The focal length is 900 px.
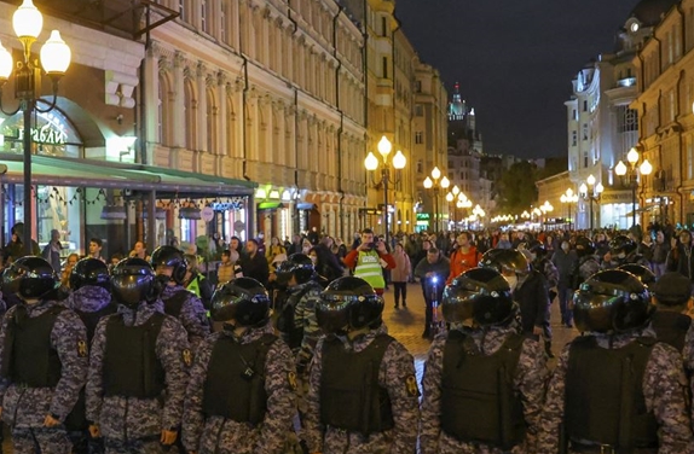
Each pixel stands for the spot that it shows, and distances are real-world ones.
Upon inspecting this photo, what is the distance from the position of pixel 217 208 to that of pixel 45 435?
26.3m

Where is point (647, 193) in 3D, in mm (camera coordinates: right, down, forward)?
(17918, -1944, 56809)

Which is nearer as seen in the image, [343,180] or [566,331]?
[566,331]

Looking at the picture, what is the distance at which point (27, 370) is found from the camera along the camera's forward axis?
6524 millimetres

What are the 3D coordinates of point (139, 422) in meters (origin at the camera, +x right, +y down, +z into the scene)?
(-1.44, 1.36, 6.10)

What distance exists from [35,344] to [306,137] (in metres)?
41.9

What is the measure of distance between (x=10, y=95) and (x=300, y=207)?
24534 mm

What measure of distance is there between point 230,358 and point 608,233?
3496 centimetres

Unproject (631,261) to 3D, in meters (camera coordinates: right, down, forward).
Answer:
(3.53, 0.44, 11.74)

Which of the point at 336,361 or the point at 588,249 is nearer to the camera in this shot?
the point at 336,361

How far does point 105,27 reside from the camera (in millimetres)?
25459

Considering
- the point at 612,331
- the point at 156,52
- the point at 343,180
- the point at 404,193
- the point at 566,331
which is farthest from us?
the point at 404,193

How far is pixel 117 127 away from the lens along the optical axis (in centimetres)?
2610

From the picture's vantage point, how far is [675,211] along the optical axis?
51506 mm

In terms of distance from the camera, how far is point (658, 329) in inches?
264

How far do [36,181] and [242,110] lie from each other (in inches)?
817

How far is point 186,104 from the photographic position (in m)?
31.8

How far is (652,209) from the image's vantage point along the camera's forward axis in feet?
189

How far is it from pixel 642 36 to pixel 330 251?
6168 cm

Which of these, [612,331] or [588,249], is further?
[588,249]

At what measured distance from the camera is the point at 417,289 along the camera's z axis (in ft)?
104

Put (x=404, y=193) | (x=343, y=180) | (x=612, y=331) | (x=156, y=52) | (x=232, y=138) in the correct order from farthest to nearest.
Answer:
(x=404, y=193) > (x=343, y=180) > (x=232, y=138) > (x=156, y=52) > (x=612, y=331)

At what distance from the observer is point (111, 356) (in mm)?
6224
